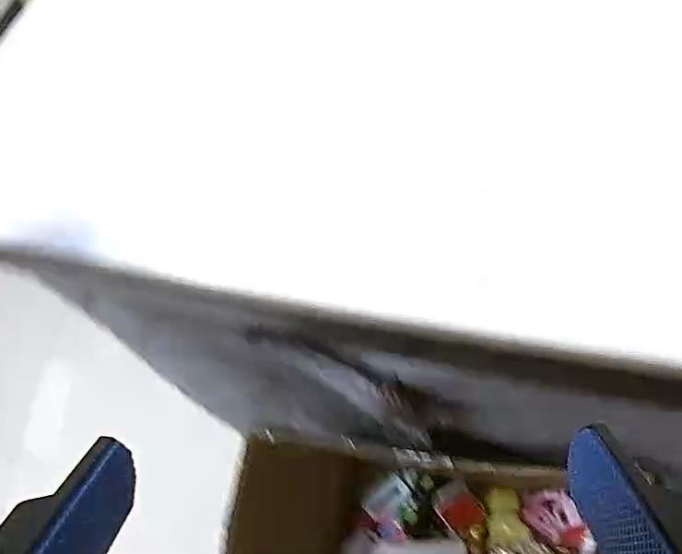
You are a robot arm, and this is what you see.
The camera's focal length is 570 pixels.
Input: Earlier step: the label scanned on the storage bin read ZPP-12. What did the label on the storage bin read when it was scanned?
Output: The storage bin's label read ZPP-12.
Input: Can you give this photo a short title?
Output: Box of colourful items below
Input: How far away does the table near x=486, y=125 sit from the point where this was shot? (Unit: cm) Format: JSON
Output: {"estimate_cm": 18.8}
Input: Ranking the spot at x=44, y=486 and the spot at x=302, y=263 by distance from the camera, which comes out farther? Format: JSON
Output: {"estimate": "spot at x=44, y=486"}
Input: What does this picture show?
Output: A blurry view past two blue gripper fingers shows a large bright white surface with an open cardboard box of colourful items beneath its edge.
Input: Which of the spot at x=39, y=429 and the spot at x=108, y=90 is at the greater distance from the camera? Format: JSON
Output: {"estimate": "spot at x=39, y=429"}
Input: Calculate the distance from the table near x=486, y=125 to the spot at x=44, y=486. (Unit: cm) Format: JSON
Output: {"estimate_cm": 133.1}
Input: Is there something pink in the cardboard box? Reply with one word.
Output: Yes
